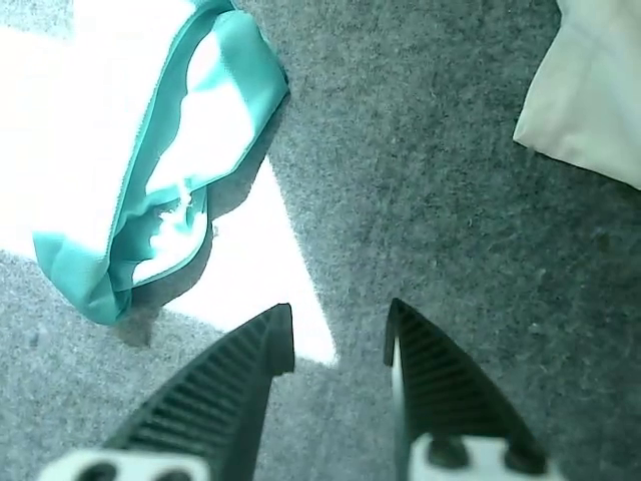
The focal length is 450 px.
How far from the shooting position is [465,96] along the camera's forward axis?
240 mm

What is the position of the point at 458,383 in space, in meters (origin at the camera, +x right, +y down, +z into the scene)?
(0.030, 0.030, 0.097)

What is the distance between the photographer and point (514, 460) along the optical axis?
74mm

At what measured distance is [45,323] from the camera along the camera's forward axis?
0.892 ft

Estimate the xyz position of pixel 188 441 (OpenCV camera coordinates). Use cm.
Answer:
(-2.3, 3.6, 8.2)

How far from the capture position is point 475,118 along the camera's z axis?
23.9 cm

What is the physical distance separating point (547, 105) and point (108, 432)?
305 millimetres

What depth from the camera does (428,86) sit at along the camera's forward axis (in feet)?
0.793

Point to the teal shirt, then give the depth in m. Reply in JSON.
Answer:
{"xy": [191, 150], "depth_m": 0.231}

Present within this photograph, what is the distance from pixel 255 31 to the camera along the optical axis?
0.760 feet

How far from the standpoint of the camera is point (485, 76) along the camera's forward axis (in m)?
0.239

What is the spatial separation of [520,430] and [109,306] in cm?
21.2

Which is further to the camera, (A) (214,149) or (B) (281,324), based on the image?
(A) (214,149)

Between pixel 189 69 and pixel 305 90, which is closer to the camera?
pixel 189 69

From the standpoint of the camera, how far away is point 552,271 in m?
0.235

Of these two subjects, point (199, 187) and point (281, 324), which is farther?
point (199, 187)

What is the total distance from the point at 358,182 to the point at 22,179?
7.94 inches

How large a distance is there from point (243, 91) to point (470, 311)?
0.545ft
